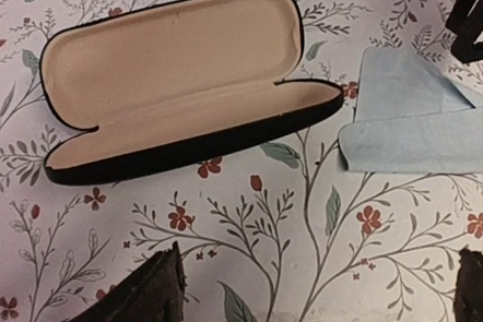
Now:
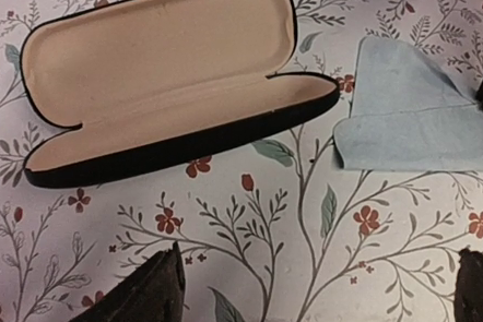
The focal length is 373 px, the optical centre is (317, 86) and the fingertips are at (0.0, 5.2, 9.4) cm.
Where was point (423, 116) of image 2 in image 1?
[424, 121]
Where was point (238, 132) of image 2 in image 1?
[247, 135]
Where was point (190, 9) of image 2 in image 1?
[202, 18]
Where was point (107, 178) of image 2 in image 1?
[122, 177]
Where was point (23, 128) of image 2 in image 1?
[40, 130]
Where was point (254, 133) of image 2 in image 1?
[261, 136]
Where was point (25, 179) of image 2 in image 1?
[43, 178]
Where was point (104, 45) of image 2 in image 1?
[120, 52]
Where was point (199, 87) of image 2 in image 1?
[210, 93]
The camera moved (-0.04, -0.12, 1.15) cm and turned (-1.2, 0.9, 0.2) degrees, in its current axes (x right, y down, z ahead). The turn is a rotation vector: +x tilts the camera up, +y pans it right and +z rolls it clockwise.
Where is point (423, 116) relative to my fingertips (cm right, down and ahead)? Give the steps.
Match in image 1: (424, 121)
Lens distortion: small
Corrected for the turn = (424, 121) rotated by (1.2, -0.9, -0.2) degrees = (418, 113)
Shift in x = 418 − 423 = -5 px, too small to triangulate
Depth ≈ 23.6 cm
Right of the camera ≈ 6.9 cm
Down from the camera ≈ 2.0 cm
From the fingertips = (right, down, depth) − fingertips = (6.9, 2.0, 23.6) − (0.0, 5.2, 9.4) = (6.9, -3.2, 14.2) cm
Between the fingers? no
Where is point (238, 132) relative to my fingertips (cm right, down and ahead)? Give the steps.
Match in image 1: (247, 135)
Lens distortion: small
Corrected for the turn = (247, 135) rotated by (1.2, -0.9, -0.2) degrees = (241, 127)
Shift in y = 127 − 132 = -5 px, too small to triangulate
Depth ≈ 15.3 cm
Right of the camera = (x − centre x) × depth ÷ focal length = (238 − 317) × 15.3 ÷ 373 = -3.2 cm
Down from the camera = (y − centre y) × depth ÷ focal length = (132 − 86) × 15.3 ÷ 373 = 1.9 cm
From the fingertips = (right, down, depth) − fingertips = (-3.2, 1.9, 15.3) − (0.0, 5.2, 9.4) = (-3.2, -3.3, 5.9) cm
Between the fingers? no
